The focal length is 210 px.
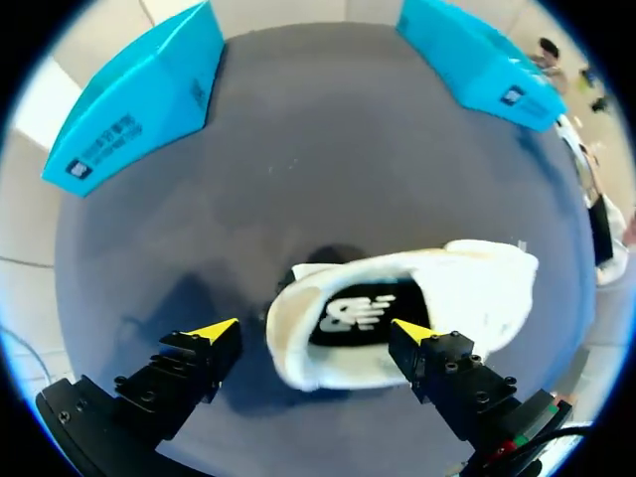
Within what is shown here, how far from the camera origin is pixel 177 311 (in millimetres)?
196

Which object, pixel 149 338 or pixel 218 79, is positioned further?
pixel 218 79

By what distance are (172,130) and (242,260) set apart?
0.702 feet

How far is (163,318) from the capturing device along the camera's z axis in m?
0.194

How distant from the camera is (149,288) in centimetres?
19.9

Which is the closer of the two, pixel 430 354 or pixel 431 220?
pixel 430 354

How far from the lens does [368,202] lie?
212 mm

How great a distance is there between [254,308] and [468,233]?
258 millimetres

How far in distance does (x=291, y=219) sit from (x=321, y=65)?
10.50 inches

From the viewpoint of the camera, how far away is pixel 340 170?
0.217 metres

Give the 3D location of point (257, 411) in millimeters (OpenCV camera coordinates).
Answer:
(-67, 194, 178)

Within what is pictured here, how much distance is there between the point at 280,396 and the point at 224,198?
227mm

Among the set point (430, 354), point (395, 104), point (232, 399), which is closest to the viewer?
point (430, 354)

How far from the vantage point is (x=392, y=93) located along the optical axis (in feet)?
0.775

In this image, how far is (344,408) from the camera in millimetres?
179

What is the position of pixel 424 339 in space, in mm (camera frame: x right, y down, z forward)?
(48, 43, 78)

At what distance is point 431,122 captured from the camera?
22.9cm
